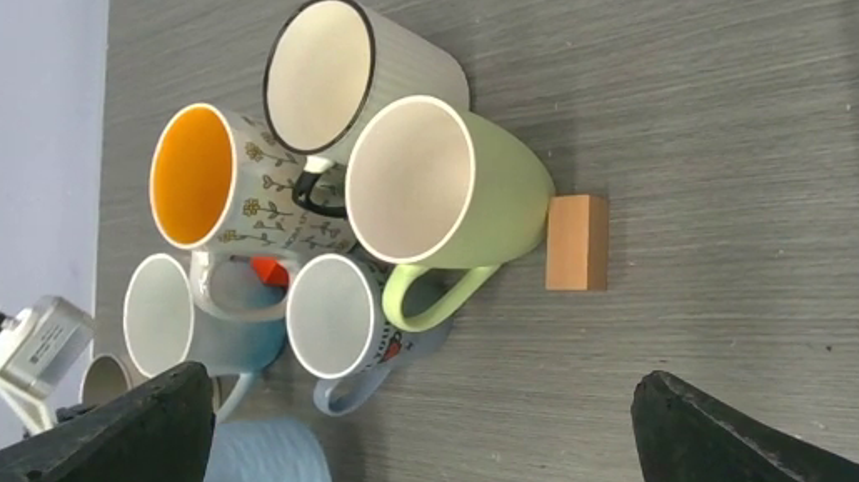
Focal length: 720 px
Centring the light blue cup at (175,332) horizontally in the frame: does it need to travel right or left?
right
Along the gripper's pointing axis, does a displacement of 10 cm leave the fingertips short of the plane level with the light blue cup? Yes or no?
yes
